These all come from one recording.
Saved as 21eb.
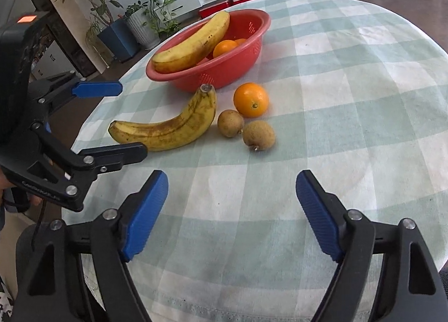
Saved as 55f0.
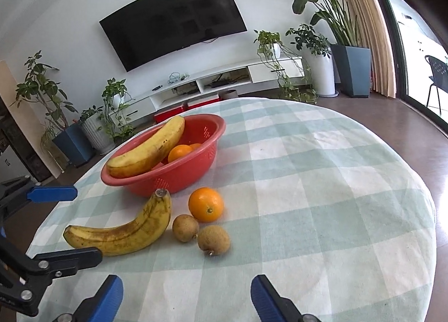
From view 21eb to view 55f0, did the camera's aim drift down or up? Up.
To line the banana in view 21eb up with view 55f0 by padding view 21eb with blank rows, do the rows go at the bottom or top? Top.
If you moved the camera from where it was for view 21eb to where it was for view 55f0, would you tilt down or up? Up.
